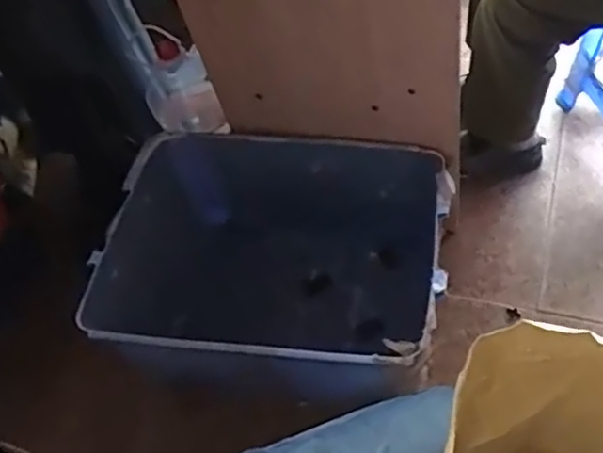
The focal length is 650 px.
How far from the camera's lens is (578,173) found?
49.59 inches

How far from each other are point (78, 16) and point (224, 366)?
2.393ft

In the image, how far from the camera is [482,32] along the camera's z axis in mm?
1053

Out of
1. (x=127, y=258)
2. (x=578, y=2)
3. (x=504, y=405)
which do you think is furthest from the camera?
(x=127, y=258)

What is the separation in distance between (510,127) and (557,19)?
0.879ft

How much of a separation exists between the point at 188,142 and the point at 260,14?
296 millimetres

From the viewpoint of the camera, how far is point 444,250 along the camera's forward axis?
4.129 feet

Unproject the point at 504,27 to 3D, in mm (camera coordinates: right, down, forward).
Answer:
(321, -315, 968)

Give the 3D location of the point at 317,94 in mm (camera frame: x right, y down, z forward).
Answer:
(28, -213, 1043)

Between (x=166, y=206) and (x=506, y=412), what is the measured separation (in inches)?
28.53

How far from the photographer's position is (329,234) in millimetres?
1272

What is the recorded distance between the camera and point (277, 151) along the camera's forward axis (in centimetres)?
116.7

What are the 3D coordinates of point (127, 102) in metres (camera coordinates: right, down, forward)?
(-0.375, -0.281, 1.525)

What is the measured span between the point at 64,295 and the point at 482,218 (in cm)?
74.9

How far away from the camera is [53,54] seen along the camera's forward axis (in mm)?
1404

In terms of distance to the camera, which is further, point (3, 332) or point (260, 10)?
point (3, 332)

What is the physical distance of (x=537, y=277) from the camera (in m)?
1.189

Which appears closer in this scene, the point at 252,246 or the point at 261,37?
the point at 261,37

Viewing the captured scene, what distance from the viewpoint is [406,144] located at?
105.9 centimetres

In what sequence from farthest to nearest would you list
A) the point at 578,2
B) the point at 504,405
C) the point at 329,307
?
the point at 329,307 > the point at 578,2 > the point at 504,405

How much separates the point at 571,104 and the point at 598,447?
91.2cm

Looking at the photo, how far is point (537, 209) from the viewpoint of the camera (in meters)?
1.250
